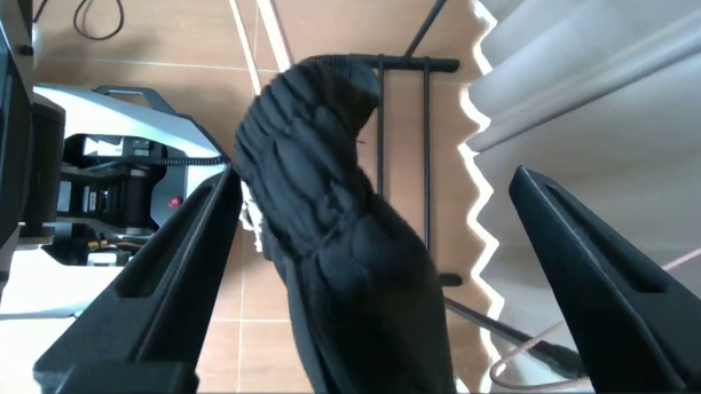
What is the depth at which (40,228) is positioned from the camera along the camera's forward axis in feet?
1.454

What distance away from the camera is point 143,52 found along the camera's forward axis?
1206mm

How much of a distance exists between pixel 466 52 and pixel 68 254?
1.329 m

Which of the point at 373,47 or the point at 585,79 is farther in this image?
the point at 373,47

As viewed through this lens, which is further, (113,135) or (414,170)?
(414,170)

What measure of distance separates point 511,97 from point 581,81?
283 mm

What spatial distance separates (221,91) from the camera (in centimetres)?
122.7

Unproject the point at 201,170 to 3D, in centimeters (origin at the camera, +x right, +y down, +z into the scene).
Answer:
(-38.8, -7.0, 95.6)

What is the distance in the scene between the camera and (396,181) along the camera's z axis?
1211 millimetres

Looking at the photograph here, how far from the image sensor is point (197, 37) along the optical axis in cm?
122.8

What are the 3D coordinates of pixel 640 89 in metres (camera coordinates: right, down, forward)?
(0.492, -0.181, 0.620)

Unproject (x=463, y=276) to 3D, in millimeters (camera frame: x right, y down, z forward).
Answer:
(368, 260, 1206)

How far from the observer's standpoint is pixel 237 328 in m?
1.154

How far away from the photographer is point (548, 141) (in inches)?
35.19

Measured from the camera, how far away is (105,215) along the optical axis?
91.5cm

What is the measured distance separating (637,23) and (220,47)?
1128 millimetres

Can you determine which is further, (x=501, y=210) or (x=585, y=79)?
(x=501, y=210)

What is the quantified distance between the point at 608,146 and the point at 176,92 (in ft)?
3.957

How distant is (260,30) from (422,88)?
58.0cm

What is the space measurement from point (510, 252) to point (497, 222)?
0.104 meters

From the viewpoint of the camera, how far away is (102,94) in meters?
0.952
